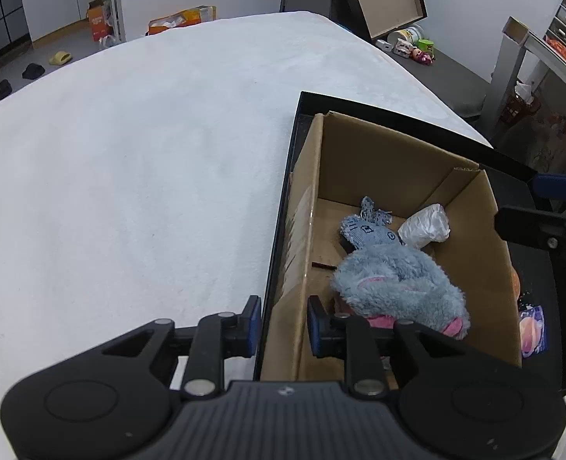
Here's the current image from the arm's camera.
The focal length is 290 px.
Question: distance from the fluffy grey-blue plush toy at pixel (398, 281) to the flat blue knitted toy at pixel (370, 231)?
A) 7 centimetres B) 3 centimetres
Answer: A

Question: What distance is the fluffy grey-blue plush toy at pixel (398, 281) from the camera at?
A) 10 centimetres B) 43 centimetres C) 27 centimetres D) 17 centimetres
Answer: D

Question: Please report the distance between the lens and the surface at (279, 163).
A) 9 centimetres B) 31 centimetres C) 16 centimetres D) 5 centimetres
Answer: B

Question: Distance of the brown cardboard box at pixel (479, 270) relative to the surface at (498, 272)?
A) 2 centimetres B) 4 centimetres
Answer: A

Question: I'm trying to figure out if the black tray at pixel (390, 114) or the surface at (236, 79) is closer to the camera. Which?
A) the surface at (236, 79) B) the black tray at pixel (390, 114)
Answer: B

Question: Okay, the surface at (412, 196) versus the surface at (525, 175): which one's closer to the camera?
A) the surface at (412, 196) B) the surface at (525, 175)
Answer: A

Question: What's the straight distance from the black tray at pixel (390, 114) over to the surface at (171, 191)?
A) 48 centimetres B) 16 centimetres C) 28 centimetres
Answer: C

